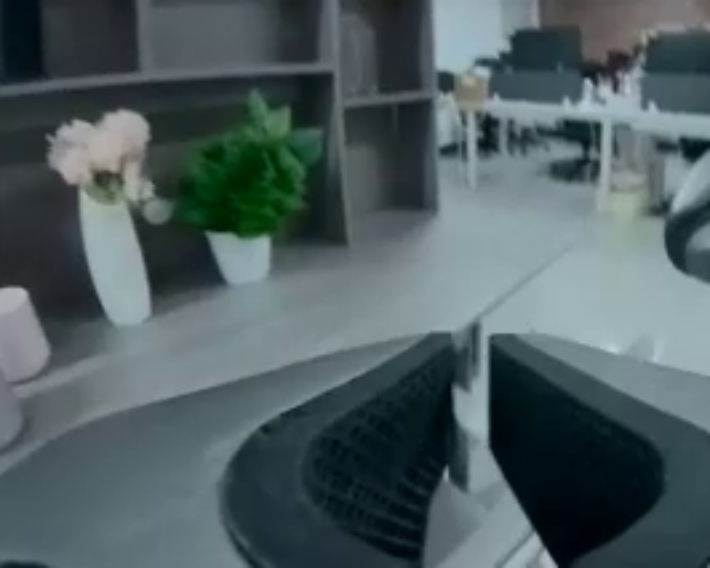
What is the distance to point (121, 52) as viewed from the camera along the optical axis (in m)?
0.510

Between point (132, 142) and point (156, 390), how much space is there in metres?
0.296

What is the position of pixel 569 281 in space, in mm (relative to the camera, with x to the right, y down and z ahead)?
(1061, 37, 1890)

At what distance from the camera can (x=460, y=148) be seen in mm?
4077

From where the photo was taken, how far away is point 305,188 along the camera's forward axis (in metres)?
0.826

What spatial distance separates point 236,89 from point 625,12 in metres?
5.294

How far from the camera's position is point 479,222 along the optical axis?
2.800ft

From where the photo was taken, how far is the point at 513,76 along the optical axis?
254.4 cm

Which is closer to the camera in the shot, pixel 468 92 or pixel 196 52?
pixel 196 52

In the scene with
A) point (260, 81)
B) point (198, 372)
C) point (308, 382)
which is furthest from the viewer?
point (260, 81)

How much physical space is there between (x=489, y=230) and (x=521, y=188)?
2.632 m

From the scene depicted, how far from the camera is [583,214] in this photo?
2543mm

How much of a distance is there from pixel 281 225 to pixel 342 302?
0.263 m

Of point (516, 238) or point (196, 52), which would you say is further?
point (516, 238)

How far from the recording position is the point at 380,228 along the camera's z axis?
2.850ft

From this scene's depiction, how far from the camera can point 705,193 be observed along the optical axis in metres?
0.129

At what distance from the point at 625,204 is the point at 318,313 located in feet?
8.449

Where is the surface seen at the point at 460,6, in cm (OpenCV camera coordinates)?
(109.3, -309.9, 370.8)

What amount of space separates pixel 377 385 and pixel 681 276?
2302 millimetres

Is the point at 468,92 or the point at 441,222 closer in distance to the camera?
the point at 441,222

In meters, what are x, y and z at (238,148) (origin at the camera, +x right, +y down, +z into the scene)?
(-0.167, -0.180, 0.550)

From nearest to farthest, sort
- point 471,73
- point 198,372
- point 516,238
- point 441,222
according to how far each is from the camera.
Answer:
point 198,372 < point 516,238 < point 441,222 < point 471,73

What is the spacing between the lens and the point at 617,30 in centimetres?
359.6
